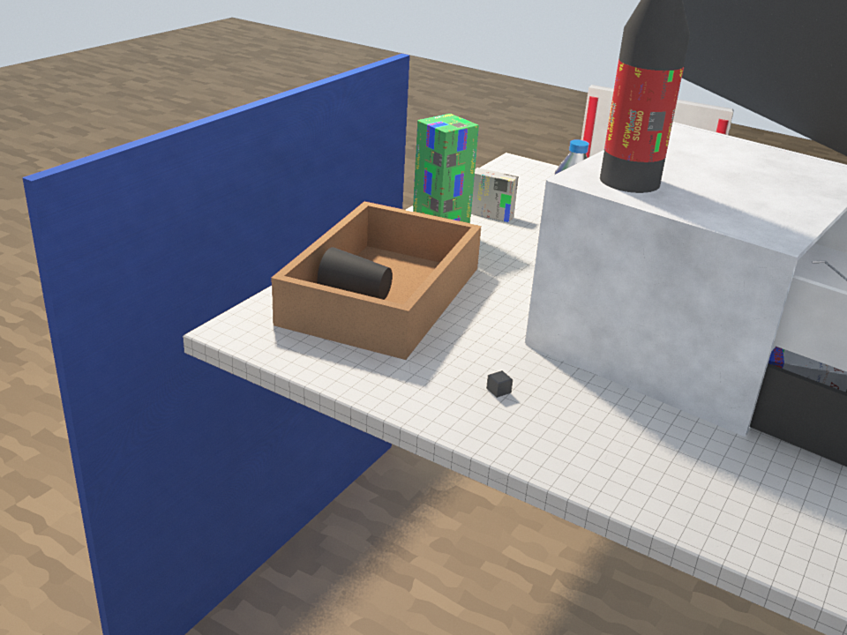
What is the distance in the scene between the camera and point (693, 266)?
1.049 m

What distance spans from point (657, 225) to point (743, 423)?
261mm

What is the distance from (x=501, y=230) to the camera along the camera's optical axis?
1.577 metres

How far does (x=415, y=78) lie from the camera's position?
5.814 metres

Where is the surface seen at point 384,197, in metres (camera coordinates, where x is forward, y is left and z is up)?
(2.064, 0.090, 0.275)

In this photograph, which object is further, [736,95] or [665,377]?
[736,95]

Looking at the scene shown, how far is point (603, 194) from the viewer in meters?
1.100

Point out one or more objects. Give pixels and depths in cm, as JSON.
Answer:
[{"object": "box", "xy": [494, 195], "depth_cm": 159.5}, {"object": "cup", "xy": [354, 274], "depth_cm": 128.4}]

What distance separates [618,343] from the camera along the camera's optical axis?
115.3 centimetres

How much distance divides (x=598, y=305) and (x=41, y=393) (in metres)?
2.012

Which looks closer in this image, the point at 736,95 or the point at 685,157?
the point at 685,157

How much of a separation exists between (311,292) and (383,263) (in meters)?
0.251

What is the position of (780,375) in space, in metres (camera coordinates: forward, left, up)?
(1.047, -0.413, -0.067)

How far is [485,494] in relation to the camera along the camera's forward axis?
2360mm

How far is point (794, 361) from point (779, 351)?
0.024 metres

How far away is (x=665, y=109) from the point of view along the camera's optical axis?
1.063 meters

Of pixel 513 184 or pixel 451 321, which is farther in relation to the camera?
pixel 513 184

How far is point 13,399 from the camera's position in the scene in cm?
260.2
